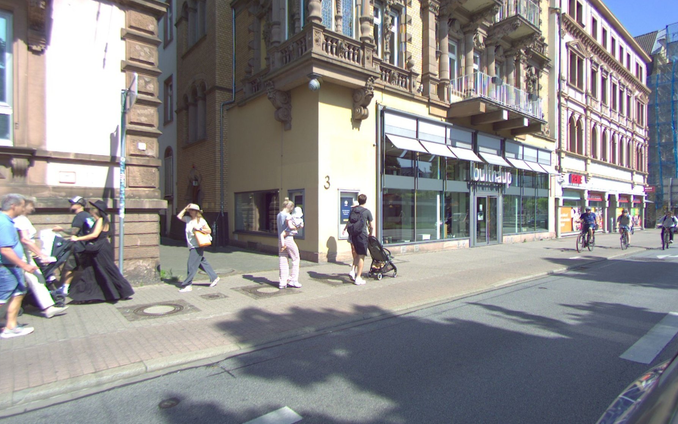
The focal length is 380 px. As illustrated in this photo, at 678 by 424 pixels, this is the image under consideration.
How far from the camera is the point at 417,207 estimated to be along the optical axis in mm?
15182

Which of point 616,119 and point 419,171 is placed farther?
point 616,119

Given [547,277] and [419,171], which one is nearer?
[547,277]

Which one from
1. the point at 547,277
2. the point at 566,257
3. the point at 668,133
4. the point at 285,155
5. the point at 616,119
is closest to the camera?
the point at 547,277

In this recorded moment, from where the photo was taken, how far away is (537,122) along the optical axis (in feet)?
57.4

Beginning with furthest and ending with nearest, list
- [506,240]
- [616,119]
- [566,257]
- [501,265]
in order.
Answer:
[616,119]
[506,240]
[566,257]
[501,265]

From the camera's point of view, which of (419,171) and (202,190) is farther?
(202,190)

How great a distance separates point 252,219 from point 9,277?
11.1m

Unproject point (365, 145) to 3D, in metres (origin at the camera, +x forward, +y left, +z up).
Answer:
(11.80, -0.83, 2.01)

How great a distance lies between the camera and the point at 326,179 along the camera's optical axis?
424 inches

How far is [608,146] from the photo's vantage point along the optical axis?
28.5m

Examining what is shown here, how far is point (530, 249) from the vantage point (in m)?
15.1

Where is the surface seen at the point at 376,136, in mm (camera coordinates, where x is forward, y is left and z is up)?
(12141, -1189, 2339)

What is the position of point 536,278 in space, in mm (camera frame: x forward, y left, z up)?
(9328, -4815, -1554)

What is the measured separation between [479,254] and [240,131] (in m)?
9.71

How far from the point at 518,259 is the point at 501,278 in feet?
13.0

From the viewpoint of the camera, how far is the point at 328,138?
35.4 feet

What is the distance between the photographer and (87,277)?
5831 millimetres

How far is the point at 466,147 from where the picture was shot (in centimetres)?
1514

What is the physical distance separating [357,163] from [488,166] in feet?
23.4

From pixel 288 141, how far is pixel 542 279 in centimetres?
785

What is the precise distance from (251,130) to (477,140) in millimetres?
9233

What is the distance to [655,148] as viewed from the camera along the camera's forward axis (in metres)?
40.7
